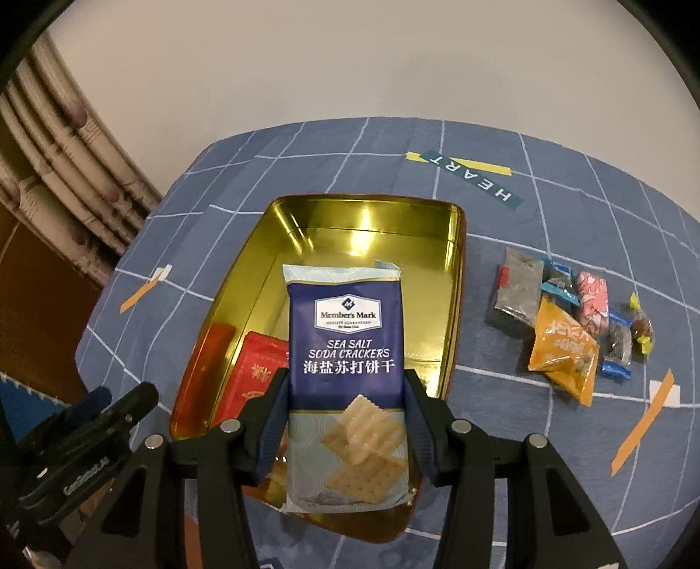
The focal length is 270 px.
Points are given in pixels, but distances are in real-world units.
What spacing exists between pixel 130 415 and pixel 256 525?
12.7 centimetres

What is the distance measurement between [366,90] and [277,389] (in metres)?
0.446

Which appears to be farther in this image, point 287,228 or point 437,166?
point 437,166

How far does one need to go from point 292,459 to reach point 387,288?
0.089 m

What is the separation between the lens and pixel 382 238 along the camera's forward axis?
9.38 inches

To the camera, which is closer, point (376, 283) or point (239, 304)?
point (376, 283)

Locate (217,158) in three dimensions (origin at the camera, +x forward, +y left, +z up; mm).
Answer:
(448, 259, 296)

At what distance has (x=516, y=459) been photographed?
0.060 m

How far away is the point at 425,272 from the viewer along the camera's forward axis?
0.219 meters

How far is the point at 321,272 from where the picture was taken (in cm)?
13.0

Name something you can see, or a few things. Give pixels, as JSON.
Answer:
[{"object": "gold tin", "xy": [451, 280]}]

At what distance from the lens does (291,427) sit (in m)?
0.104

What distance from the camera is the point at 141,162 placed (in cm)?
65.5

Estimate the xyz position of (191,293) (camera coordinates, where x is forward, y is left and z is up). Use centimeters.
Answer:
(27.3, 17.5, 1.1)

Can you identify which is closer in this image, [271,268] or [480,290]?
[480,290]

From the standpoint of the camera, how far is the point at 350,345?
0.114 metres

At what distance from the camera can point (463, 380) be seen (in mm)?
173

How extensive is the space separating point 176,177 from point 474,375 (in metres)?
0.947
